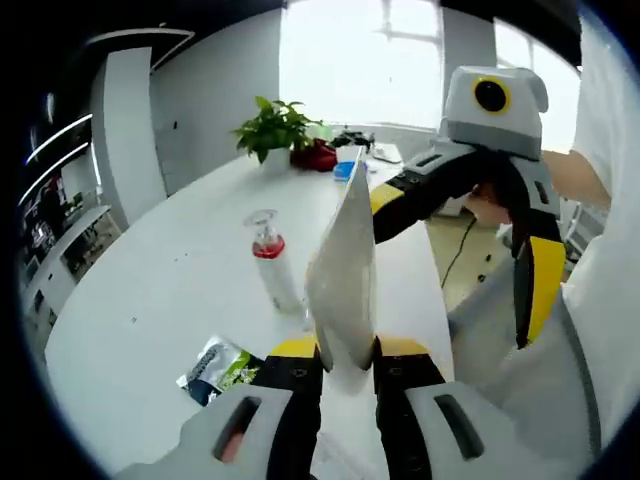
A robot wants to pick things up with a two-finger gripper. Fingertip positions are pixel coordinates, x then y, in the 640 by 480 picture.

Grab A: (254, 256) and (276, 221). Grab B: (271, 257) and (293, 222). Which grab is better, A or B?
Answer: A

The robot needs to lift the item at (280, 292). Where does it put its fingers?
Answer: [[241, 246], [288, 234]]

